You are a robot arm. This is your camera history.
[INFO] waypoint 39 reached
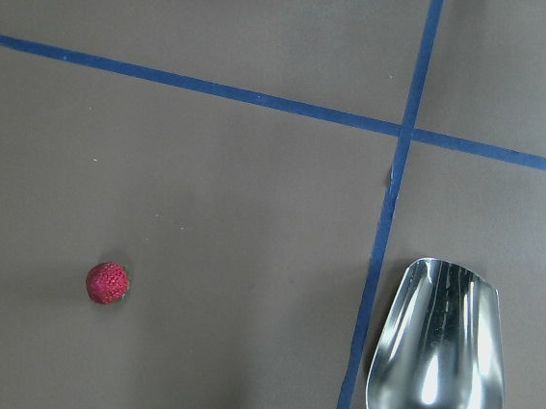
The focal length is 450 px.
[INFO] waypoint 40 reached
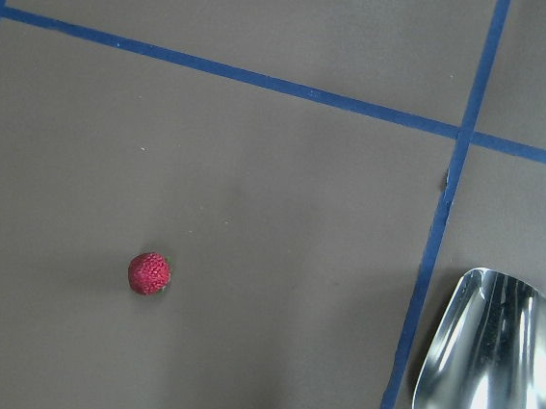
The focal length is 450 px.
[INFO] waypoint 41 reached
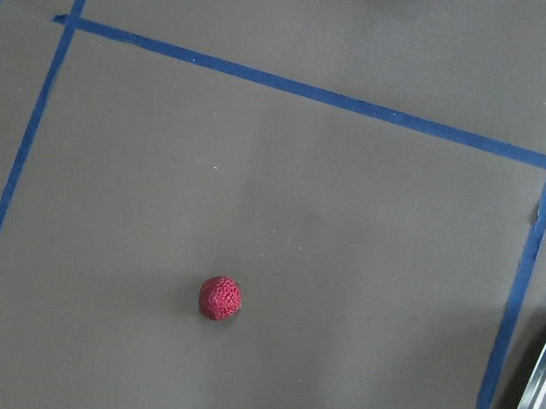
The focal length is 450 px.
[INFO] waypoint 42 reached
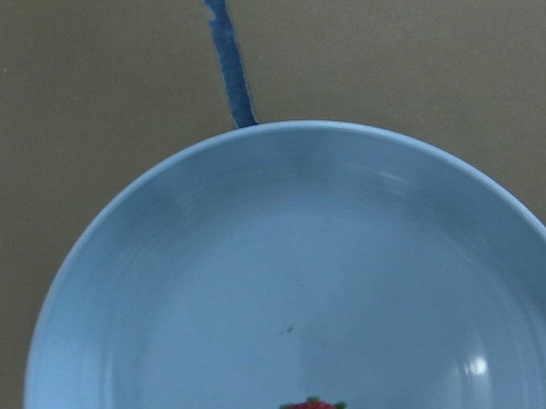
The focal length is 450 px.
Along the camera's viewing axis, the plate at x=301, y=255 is 6.7 in out.
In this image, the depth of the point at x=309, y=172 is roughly 6.5 in.
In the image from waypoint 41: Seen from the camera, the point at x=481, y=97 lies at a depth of 13.0 in.
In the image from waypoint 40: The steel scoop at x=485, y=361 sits 12.4 in from the camera.
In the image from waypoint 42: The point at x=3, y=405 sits 7.4 in from the camera.
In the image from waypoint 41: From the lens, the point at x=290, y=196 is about 13.5 in away.
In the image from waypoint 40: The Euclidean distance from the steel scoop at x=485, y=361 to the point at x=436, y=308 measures 1.9 in.
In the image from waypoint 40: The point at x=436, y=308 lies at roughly 13.2 in from the camera.
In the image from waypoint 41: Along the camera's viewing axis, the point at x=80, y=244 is 14.1 in out.
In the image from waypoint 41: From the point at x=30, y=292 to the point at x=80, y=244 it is 2.2 in.
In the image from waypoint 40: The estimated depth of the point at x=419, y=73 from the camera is 13.7 in.
